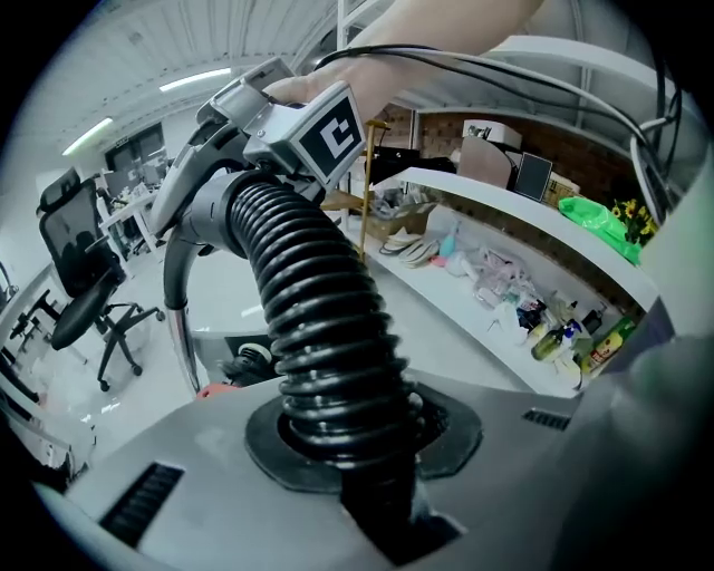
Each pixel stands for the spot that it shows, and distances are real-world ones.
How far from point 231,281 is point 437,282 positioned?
1.24m

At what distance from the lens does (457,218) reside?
3.354 ft

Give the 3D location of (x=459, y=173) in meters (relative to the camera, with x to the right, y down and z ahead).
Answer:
(0.286, -0.329, 0.406)

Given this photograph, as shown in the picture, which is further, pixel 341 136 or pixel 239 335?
pixel 239 335

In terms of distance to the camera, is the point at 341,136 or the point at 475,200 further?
the point at 475,200

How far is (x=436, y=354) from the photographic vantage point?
0.64m

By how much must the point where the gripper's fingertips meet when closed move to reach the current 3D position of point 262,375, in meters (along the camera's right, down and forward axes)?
(-0.169, 0.095, 0.125)

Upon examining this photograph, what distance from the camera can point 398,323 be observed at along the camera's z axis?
0.76 m

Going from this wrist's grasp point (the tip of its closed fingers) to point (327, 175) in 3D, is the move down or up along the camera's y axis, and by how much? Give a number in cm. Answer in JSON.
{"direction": "up", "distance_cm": 13.8}

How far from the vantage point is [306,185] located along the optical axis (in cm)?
12.4

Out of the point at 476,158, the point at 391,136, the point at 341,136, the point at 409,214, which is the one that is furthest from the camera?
the point at 391,136

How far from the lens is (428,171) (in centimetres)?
47.1

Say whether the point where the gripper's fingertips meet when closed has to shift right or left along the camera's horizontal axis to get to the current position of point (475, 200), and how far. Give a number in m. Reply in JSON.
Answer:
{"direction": "right", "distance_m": 0.302}

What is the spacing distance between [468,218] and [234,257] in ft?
5.89

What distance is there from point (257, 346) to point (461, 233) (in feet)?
4.02

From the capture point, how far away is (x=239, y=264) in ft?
3.69

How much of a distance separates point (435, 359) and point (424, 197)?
0.91 m

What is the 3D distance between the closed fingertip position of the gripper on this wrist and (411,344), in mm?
637

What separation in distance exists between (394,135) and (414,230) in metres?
0.93

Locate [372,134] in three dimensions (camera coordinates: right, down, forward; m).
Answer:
(0.039, -0.568, 0.513)

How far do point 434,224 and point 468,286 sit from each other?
24.39 inches

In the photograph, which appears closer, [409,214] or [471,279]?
[471,279]

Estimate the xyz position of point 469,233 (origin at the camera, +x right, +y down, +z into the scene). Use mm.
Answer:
(702, -336, 977)

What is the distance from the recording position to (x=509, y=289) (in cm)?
58.2

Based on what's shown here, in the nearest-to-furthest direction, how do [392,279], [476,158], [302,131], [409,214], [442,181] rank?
[302,131] → [476,158] → [442,181] → [409,214] → [392,279]

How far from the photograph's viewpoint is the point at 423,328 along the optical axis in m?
0.74

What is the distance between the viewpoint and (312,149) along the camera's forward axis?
0.291 ft
